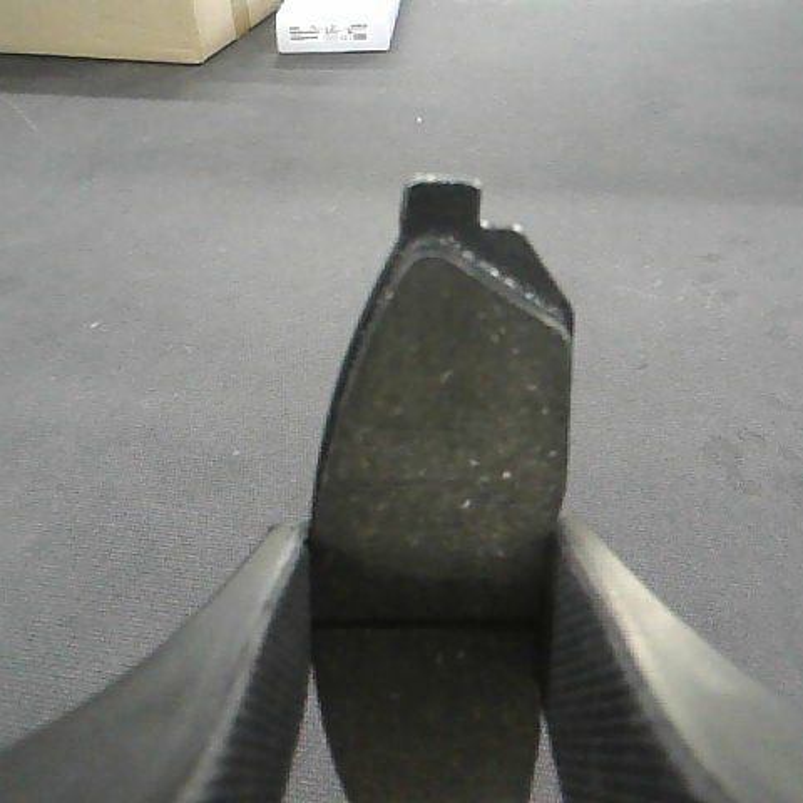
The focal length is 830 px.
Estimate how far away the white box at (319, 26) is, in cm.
102.2
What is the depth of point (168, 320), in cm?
58.3
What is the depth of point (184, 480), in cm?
45.8
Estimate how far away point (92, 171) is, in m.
0.782
